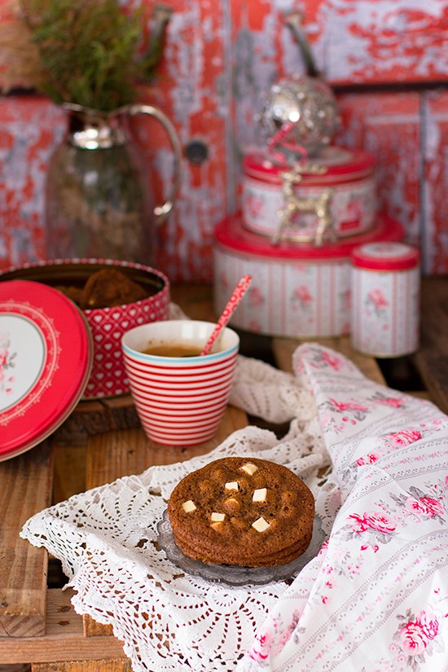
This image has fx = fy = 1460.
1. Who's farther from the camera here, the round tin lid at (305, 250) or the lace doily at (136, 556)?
the round tin lid
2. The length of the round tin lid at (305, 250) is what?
about 8.0 inches
